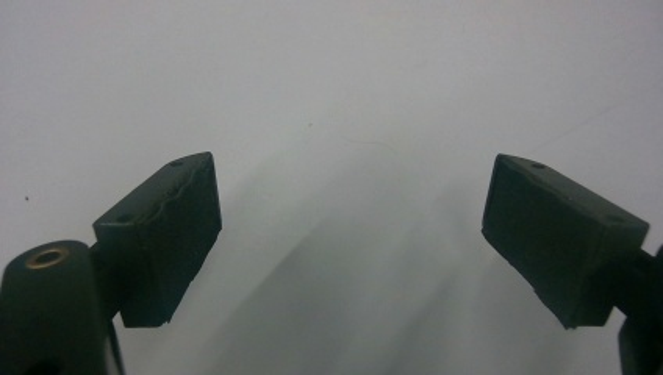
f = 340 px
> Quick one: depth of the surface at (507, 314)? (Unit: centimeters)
10.6
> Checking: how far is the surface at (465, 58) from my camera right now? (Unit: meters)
0.165
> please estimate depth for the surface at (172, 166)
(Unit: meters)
0.092
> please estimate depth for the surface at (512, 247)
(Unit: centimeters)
8.7
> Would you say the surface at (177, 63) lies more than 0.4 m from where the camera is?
No.
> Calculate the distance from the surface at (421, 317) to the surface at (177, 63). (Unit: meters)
0.168
